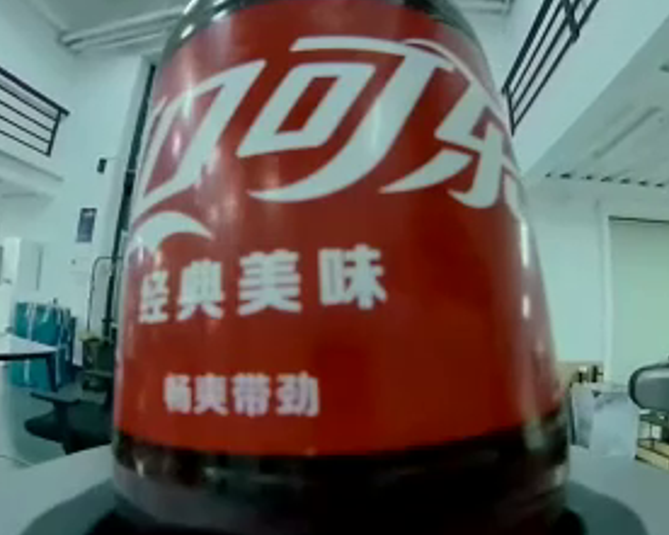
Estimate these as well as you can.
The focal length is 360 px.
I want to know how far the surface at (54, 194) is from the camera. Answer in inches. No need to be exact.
156 in
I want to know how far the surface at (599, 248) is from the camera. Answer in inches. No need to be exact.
132 in
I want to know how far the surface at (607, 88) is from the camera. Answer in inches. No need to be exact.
62 in
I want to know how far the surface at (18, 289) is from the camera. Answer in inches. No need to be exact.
141 in
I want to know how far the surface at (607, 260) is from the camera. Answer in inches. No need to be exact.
130 in
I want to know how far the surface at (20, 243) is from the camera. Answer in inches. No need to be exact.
144 in
